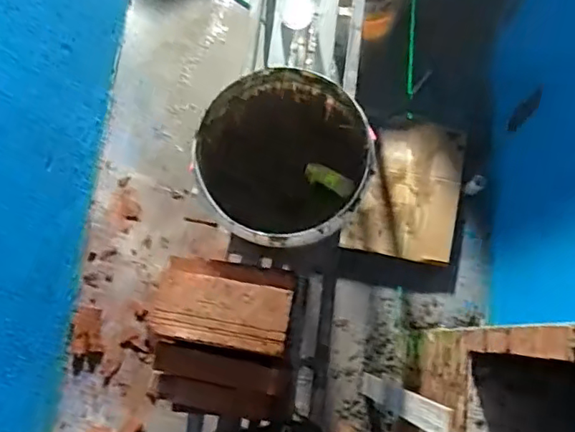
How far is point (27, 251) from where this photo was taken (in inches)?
61.60

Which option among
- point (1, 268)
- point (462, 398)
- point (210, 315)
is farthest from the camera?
point (1, 268)

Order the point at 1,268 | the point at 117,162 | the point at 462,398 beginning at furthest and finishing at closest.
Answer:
the point at 117,162 → the point at 1,268 → the point at 462,398

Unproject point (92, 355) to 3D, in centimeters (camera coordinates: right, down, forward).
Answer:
(-68.7, 49.0, 196.4)

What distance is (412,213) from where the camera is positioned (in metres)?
1.97

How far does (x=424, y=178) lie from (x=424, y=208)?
0.377 feet

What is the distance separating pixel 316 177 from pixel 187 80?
4.223 feet

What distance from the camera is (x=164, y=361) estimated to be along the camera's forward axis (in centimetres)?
98.8

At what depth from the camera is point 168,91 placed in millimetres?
2181

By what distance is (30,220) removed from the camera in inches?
62.20

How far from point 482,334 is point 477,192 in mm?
1028

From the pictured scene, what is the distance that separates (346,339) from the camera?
1976mm

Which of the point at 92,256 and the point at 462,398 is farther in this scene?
the point at 92,256

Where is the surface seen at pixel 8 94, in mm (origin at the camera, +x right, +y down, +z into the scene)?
(-724, -315, 1446)

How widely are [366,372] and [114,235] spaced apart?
1.03 meters

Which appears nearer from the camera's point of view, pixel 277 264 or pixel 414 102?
pixel 277 264

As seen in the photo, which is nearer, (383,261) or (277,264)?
(277,264)

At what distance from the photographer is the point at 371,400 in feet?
6.28

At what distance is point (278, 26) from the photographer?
1.38 metres

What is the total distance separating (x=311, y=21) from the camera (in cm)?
137.1

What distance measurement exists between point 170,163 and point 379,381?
3.636 feet

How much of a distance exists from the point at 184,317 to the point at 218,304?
56 millimetres

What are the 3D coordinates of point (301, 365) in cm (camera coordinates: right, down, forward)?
(3.1, 32.9, 123.1)
